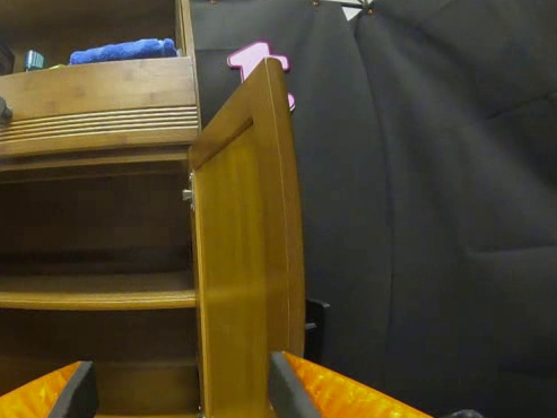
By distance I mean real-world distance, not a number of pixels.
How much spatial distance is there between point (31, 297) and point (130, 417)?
340 millimetres

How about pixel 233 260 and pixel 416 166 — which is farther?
pixel 416 166

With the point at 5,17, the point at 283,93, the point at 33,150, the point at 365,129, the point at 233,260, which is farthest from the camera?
the point at 365,129

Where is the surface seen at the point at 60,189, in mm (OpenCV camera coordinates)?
(-517, -56, 749)

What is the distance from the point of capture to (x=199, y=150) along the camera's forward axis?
1.237 ft

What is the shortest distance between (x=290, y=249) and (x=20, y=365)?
2.899 ft

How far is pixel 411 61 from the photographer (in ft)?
3.213

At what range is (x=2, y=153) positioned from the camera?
1.255 feet

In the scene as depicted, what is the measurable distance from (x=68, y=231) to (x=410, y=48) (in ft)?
3.744

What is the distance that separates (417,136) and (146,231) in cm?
80.4

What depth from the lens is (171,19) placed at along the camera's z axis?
2.763ft

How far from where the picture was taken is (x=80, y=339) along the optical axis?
0.752 meters

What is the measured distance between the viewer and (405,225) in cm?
102.7

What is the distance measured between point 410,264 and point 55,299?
902 millimetres

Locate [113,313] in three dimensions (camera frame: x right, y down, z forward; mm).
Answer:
(-390, 297, 782)

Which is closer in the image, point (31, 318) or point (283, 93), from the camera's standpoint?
point (283, 93)

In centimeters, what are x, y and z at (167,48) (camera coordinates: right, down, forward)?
(-15.1, -27.7, 47.5)

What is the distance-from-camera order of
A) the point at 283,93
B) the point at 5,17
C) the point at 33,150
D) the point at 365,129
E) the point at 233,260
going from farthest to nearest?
1. the point at 365,129
2. the point at 5,17
3. the point at 33,150
4. the point at 233,260
5. the point at 283,93

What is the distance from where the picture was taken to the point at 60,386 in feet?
0.329

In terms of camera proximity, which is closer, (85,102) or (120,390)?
(85,102)

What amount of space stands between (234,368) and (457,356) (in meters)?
0.765

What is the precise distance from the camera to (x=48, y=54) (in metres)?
0.728

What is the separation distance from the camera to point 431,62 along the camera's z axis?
0.907m
